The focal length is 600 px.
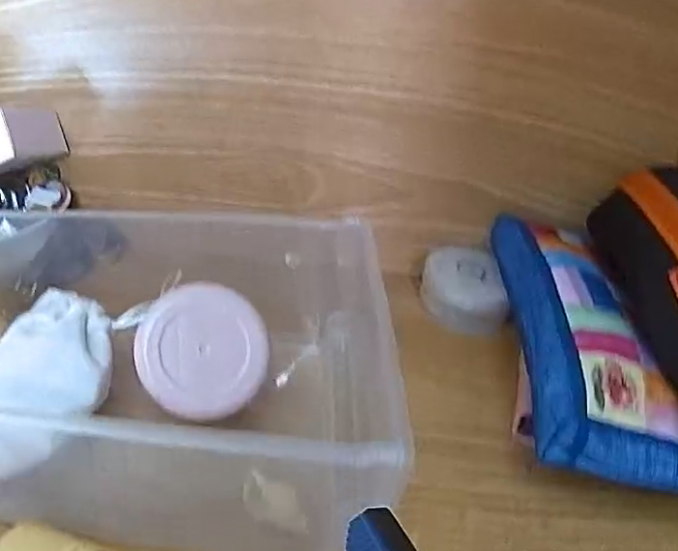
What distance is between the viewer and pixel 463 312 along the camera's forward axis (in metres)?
0.37

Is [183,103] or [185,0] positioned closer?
[185,0]

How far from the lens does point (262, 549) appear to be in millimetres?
209

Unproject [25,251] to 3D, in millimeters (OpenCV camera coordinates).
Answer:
(-176, -18, 307)

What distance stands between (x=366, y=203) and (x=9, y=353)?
0.25 meters

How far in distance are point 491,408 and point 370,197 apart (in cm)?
15.9

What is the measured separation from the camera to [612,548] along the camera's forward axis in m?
0.25

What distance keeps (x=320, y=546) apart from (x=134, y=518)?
7.2cm

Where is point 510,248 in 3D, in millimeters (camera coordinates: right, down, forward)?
(109, -19, 366)

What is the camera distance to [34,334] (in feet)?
0.78

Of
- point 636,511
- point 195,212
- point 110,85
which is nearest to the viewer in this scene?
point 636,511

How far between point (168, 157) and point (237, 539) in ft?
0.88

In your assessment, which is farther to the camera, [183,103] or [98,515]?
[183,103]

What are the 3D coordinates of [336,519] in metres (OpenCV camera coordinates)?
(0.002, 0.084, 0.197)

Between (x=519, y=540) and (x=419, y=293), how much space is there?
0.643 ft

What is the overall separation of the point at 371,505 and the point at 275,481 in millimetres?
34

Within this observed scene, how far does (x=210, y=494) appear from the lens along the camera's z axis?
189mm

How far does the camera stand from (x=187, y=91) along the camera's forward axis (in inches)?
14.47

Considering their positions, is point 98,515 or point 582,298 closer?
point 98,515

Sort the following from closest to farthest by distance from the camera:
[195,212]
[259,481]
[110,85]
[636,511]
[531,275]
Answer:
[259,481]
[636,511]
[531,275]
[110,85]
[195,212]

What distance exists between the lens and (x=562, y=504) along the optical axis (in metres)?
0.27

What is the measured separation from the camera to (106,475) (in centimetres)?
18.4

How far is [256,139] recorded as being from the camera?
38.4 cm
